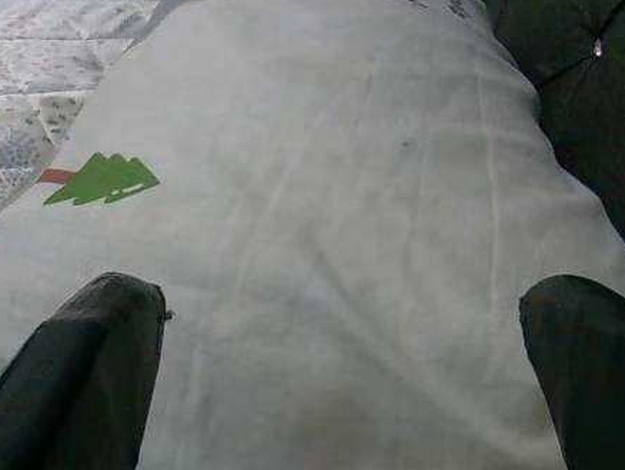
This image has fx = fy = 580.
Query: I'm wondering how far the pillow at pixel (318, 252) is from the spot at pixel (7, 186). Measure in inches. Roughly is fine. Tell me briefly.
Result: Estimated: 13 inches.
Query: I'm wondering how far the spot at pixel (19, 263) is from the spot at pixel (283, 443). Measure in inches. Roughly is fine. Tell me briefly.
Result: Estimated: 5 inches.
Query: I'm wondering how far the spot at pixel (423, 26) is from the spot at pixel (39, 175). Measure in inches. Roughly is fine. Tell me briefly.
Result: Estimated: 10 inches.
